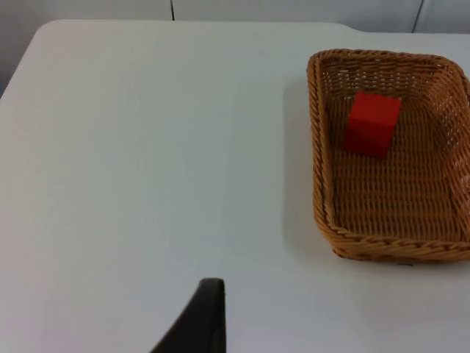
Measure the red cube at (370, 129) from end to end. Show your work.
Real size ≈ 6.8 cm
Edges: (365, 154), (378, 94)
Size in pixels = √((378 − 365)² + (154 − 94)²) = 61 px
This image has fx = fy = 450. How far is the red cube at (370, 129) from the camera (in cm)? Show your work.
Distance = focal length × real size / size in pixels = 450 × 6.8 / 61 = 50.2 cm
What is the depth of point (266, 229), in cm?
47.3
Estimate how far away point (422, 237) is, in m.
0.455
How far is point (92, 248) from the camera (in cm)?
45.3
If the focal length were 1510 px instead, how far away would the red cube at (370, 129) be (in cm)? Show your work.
Distance = focal length × real size / size in pixels = 1510 × 6.8 / 61 = 168.3 cm
